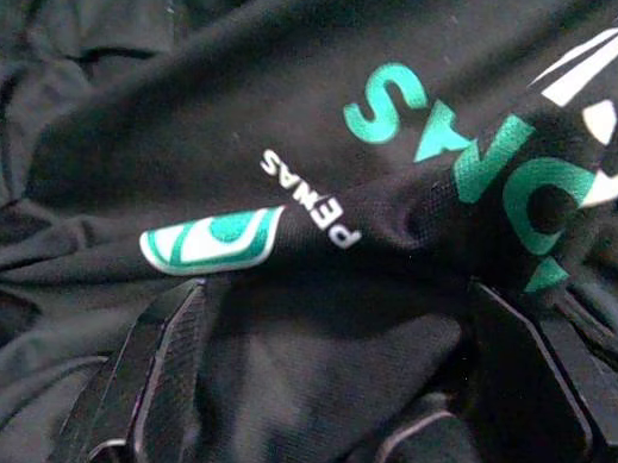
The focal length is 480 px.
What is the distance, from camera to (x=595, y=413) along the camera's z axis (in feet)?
0.23

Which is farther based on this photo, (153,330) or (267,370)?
(267,370)

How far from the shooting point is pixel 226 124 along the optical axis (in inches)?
5.31

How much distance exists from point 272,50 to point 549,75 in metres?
0.07

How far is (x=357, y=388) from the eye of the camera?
0.369 ft

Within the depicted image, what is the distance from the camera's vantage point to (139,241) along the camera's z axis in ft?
0.43

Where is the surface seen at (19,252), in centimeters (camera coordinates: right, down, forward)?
(-8.8, 0.7, 14.2)

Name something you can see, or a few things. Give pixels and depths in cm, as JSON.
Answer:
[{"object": "black shirt", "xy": [300, 177], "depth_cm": 13.1}]

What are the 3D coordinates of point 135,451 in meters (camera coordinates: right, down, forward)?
(-0.024, 0.031, 0.066)

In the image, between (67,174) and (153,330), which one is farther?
(67,174)

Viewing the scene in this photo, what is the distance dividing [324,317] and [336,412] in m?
0.02

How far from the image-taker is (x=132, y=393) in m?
0.07

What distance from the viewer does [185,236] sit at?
0.13 metres

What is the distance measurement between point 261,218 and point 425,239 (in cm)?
4.1

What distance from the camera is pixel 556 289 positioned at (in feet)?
0.31

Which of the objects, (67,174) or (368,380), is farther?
(67,174)

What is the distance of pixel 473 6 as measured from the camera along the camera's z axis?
11.3 cm

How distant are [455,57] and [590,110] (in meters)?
0.04
